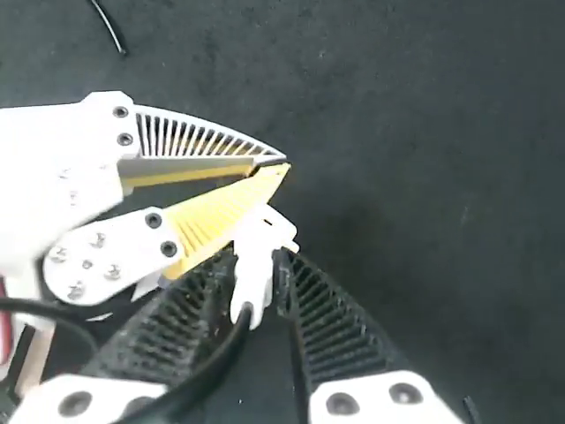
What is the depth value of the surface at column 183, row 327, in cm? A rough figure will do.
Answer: 9
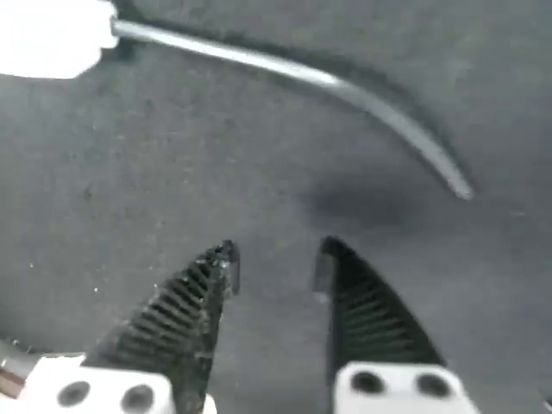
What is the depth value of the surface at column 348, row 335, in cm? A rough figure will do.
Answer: 9
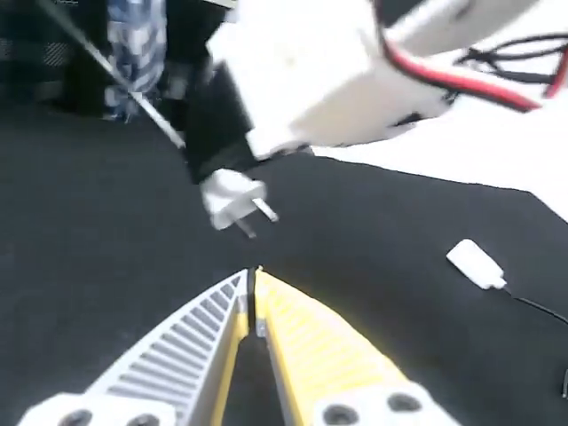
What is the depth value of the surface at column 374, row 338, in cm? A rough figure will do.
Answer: 30
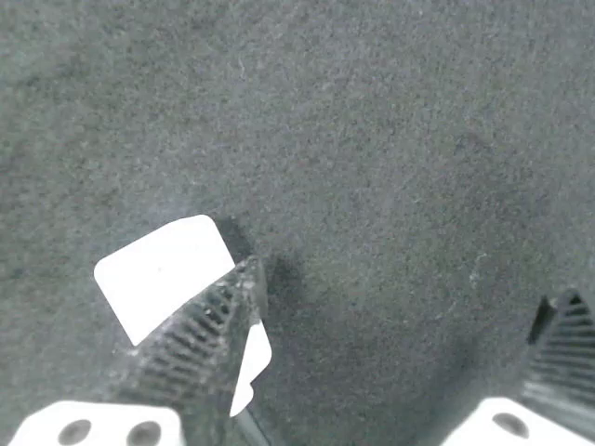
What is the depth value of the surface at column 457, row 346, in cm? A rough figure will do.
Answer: 14
